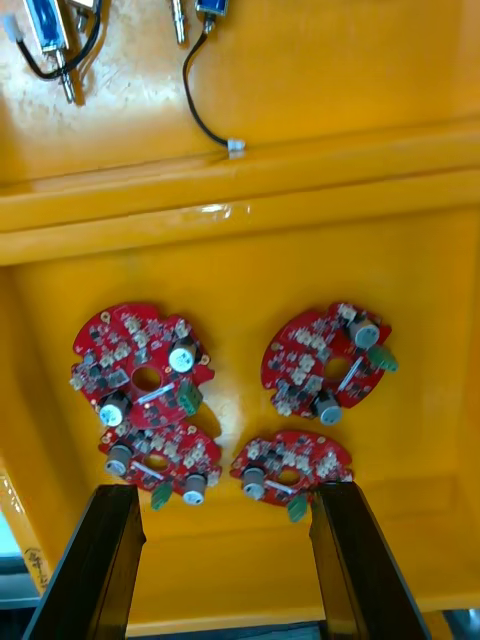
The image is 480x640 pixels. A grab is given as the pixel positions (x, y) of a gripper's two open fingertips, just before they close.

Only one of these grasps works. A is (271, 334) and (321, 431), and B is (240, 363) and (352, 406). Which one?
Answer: B

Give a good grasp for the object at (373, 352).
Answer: [[250, 349], [357, 401]]

